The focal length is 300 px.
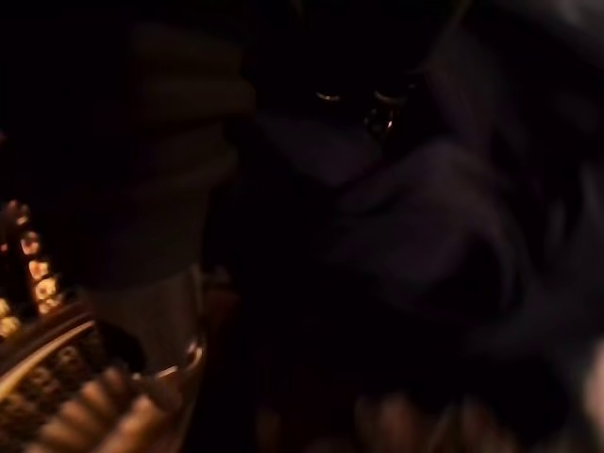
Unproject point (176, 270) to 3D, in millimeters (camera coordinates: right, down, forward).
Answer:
(-27, 7, 73)

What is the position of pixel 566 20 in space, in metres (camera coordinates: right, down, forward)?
(0.102, -0.081, 0.105)

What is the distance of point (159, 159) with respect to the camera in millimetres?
60

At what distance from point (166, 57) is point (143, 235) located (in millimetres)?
36

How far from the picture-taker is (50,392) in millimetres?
101

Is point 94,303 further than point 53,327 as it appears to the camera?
No

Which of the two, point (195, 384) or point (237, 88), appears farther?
point (195, 384)

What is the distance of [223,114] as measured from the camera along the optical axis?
0.202 ft

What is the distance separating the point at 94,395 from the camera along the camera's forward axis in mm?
88

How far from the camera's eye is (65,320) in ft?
0.360

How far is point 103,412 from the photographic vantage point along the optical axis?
0.089 m

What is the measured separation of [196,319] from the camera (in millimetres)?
83

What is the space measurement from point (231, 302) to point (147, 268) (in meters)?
0.028

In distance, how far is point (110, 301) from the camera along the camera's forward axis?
0.072 metres

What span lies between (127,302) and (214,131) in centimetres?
4.6

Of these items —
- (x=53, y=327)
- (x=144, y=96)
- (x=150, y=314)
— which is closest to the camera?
(x=144, y=96)

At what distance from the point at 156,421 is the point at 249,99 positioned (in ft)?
0.293

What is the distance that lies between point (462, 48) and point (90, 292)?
0.462ft

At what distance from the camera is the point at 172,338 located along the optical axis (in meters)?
0.081

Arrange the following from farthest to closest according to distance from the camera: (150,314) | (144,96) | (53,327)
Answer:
(53,327)
(150,314)
(144,96)

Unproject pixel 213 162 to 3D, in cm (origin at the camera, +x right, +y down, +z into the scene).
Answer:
(-1.6, -1.7, 6.6)

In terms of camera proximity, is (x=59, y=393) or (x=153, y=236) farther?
(x=59, y=393)

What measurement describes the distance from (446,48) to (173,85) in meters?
0.100
